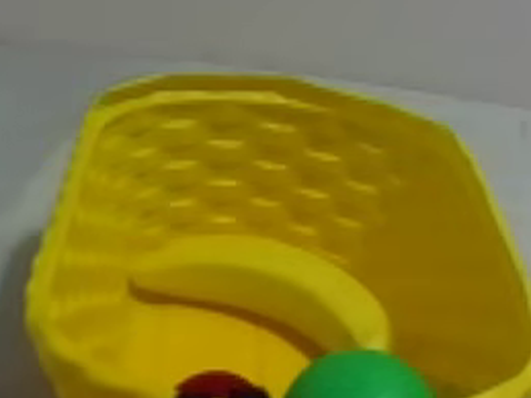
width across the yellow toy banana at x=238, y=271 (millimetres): 42
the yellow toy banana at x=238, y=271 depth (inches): 16.7
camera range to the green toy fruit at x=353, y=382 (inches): 12.0
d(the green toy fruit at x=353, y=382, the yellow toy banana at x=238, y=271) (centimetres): 13.3
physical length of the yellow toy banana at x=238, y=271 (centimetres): 13.2
